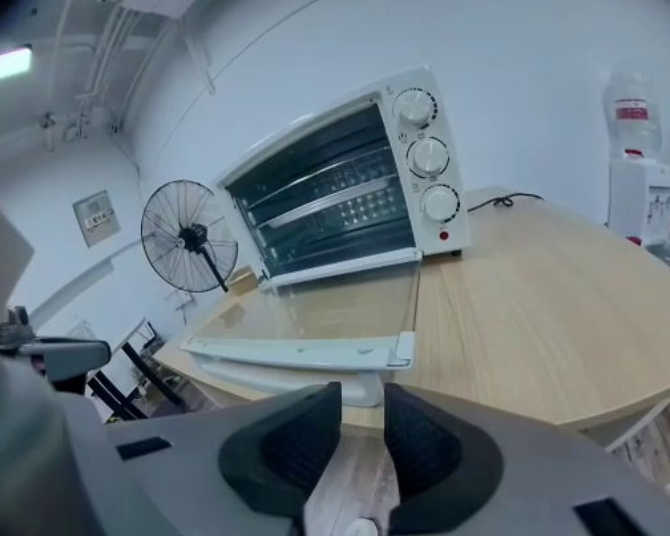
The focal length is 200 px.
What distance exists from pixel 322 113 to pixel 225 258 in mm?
1429

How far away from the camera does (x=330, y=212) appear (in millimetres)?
348

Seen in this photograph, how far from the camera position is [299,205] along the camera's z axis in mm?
366

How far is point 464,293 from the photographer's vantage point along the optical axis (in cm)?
20.8

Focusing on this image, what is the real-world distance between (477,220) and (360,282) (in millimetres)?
341

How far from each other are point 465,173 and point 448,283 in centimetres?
93.4

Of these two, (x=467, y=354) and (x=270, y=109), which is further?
(x=270, y=109)

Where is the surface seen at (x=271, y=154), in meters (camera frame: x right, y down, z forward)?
(-0.107, -0.187, 0.312)

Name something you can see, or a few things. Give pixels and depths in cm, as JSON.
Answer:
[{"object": "handle", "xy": [299, 355], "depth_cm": 13.8}]

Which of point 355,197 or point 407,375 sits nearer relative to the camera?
point 407,375

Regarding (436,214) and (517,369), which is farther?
(436,214)

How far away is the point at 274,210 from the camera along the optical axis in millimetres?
393

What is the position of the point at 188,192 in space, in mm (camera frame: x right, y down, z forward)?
(-1008, -526, 1210)

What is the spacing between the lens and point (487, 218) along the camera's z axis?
0.40 meters

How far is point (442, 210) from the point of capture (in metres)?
0.24

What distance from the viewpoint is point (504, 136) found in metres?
0.68

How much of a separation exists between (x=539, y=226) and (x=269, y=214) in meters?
0.54

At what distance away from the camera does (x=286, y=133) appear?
276 millimetres
